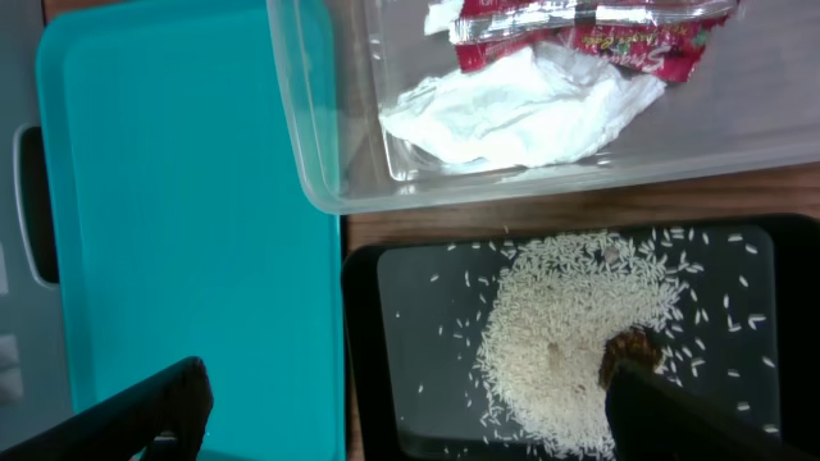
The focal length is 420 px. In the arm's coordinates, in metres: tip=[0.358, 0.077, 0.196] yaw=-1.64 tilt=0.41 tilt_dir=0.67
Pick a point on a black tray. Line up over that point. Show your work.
Black tray: pixel (408, 433)
Spot straight below the gripper: (489, 244)
Gap right in the image ≈ -0.057 m
Gap up in the image ≈ -0.154 m
Image right, in the arm's axes = (cos(yaw), sin(yaw)) = (cos(-1.64), sin(-1.64)) = (-0.069, -0.998)
Image up, in the arm's axes = (-sin(yaw), cos(yaw)) = (0.998, -0.069)
Move = gap right * image right + gap up * image up = -0.057 * (-0.069, -0.998) + (-0.154) * (0.998, -0.069) = (-0.150, 0.068) m
Goal = tip + move = (0.358, 0.077) + (-0.150, 0.068) = (0.208, 0.145) m
Distance to move = sqrt((-0.150)^2 + 0.068^2) = 0.165 m
Already lined up (within 0.02 m)? 0.165 >= 0.02, so no
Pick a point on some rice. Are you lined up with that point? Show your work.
Rice: pixel (573, 299)
Spot straight below the gripper: (489, 244)
Gap right in the image ≈ 0.055 m
Gap up in the image ≈ -0.033 m
Image right, in the arm's axes = (cos(yaw), sin(yaw)) = (cos(-1.64), sin(-1.64)) = (-0.069, -0.998)
Image up, in the arm's axes = (-sin(yaw), cos(yaw)) = (0.998, -0.069)
Move = gap right * image right + gap up * image up = 0.055 * (-0.069, -0.998) + (-0.033) * (0.998, -0.069) = (-0.037, -0.053) m
Goal = tip + move = (0.358, 0.077) + (-0.037, -0.053) = (0.321, 0.024) m
Distance to move = sqrt((-0.037)^2 + (-0.053)^2) = 0.065 m
Lined up (within 0.02 m)? 0.065 >= 0.02, so no
